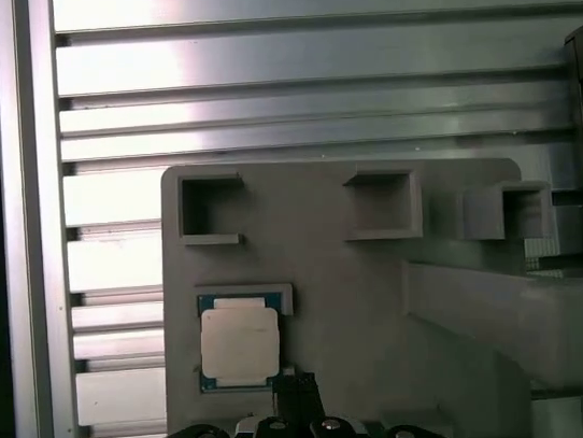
Q1. Looking at this photo, what's the depth of the tray near [347, 277]?
A) 87cm B) 38cm C) 26cm D) 58cm
A1. C

Q2. Roughly how far is the tray near [347, 277] from the cpu near [239, 342] in the actual scene?
A) 2cm B) 14cm C) 4cm D) 7cm
A2. D

Q3. Is the distance from the camera to the point at [286, 370] greater than the distance to the point at [514, 72]?
A) No B) Yes
A3. A

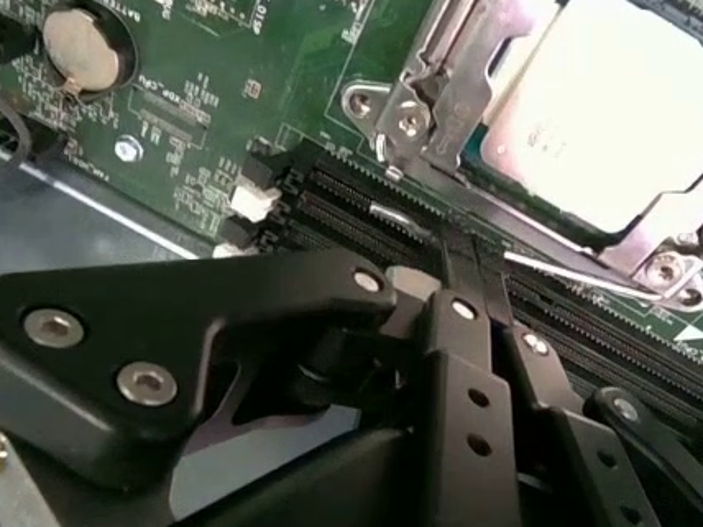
Q4. Looking at this photo, what's the depth of the motherboard socket near [442, 41]?
A) 48cm B) 14cm C) 7cm D) 25cm
A4. B

Q5. Roughly how far is the point at [61, 4] from the motherboard socket near [442, 41] in the actual scene?
A) 9cm B) 13cm C) 7cm
A5. A

Q6. Is the distance from the camera to the point at [411, 202] greater than the distance to the point at [304, 375]?
A) Yes B) No
A6. A

